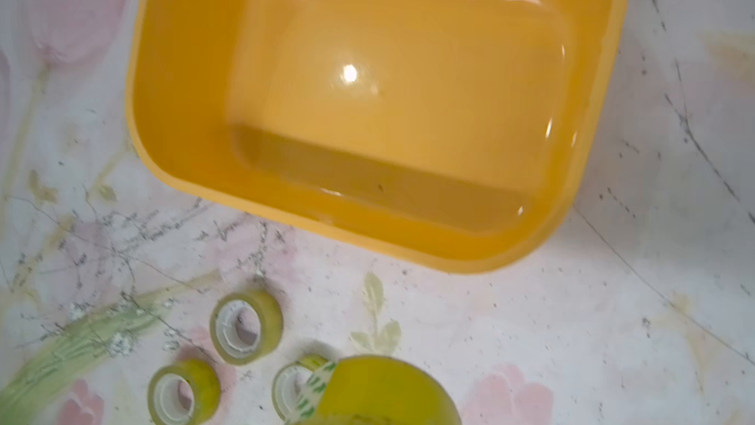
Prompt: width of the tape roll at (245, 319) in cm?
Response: 5.0

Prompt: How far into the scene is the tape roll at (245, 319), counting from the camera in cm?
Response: 26.8

